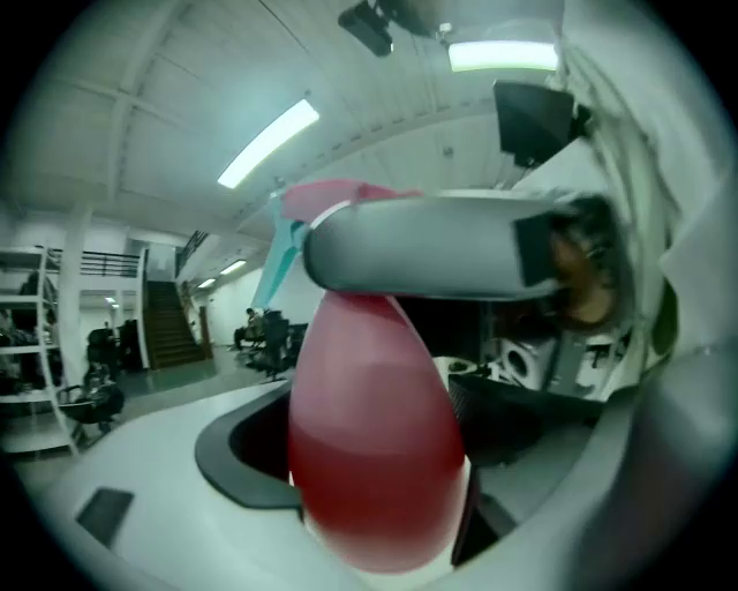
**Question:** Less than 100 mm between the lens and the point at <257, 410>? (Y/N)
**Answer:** Y

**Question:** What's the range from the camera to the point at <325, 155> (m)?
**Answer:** 1.769 m

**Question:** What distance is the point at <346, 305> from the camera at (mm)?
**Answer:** 88 mm

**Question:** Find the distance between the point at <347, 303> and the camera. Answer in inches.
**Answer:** 3.5 in

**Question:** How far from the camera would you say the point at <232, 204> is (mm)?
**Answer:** 2100 mm

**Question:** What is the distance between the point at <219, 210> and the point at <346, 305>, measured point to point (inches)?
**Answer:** 134.9 in

